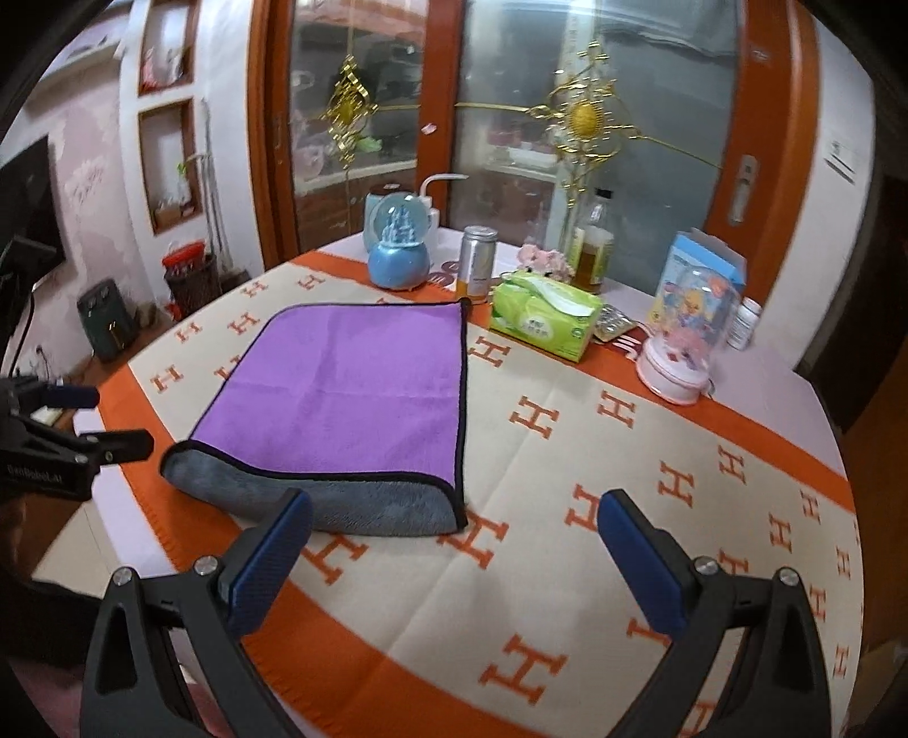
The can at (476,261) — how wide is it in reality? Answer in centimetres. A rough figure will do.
5 cm.
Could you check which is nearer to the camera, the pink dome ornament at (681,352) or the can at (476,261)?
The pink dome ornament.
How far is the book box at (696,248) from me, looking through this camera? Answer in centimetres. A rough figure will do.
41 cm.
